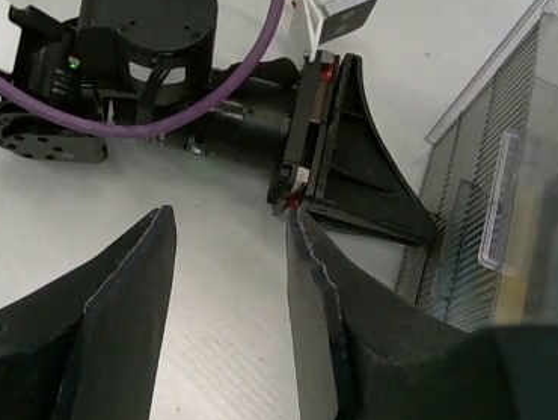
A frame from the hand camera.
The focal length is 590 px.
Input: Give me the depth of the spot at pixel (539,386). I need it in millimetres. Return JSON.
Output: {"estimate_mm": 33}
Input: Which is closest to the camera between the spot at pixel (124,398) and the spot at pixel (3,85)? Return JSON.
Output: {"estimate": "spot at pixel (124,398)"}
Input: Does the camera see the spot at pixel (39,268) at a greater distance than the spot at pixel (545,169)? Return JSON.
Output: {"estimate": true}
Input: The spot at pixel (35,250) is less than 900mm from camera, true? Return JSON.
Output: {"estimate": true}
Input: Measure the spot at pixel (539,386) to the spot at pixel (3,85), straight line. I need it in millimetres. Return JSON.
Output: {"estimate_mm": 313}
